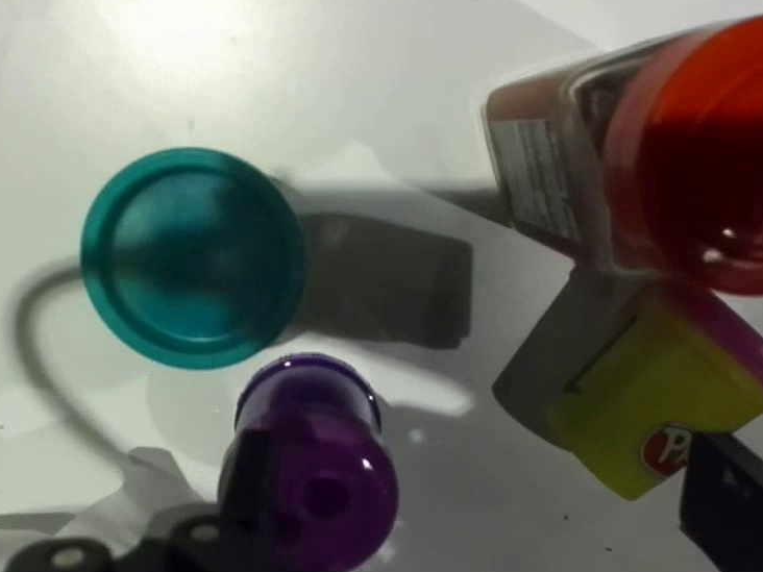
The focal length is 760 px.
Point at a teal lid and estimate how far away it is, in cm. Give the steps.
Pixel: (191, 232)
Opposite edges: (127, 166), (258, 350)
Apparent span = √((258 − 127)² + (350 − 166)²) = 226 px
True span ≈ 5.1 cm
Distance = focal length × true span / apparent span = 760 × 5.1 / 226 = 17.2 cm
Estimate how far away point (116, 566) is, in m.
0.11
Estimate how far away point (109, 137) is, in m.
0.22
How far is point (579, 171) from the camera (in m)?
0.15
